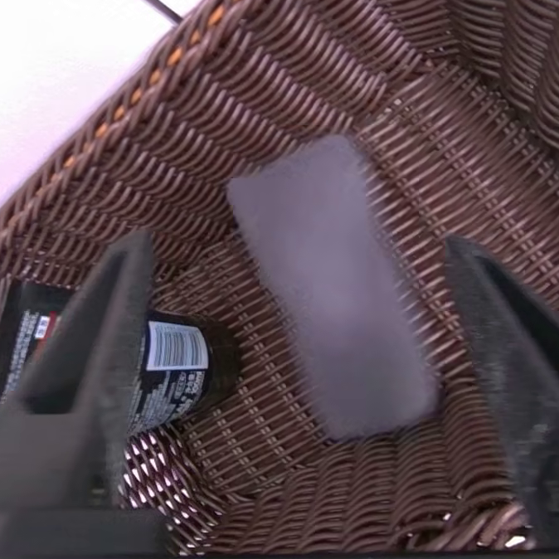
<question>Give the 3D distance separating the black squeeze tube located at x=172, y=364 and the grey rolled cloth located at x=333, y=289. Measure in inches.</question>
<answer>3.3 inches</answer>
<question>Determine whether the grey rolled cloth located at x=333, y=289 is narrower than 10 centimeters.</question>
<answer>Yes</answer>
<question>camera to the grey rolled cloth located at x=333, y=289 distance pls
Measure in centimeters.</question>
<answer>25.7 centimeters</answer>
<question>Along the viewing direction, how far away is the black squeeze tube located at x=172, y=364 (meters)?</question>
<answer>0.230 meters</answer>
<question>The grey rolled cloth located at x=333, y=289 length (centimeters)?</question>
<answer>13.7 centimeters</answer>
